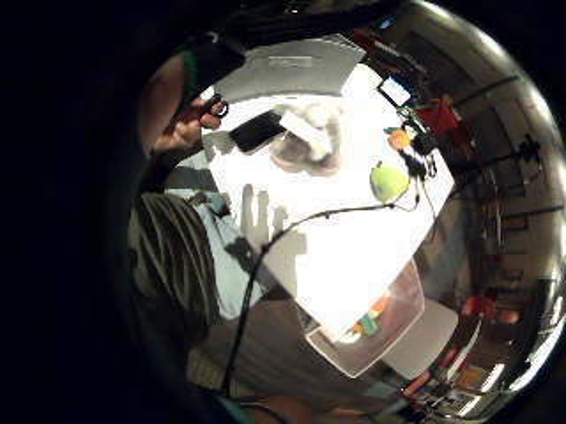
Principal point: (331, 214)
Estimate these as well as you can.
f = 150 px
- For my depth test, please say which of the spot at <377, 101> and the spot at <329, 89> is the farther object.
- the spot at <377, 101>
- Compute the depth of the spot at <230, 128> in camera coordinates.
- 21.6 cm
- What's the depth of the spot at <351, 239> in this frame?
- 27.8 cm
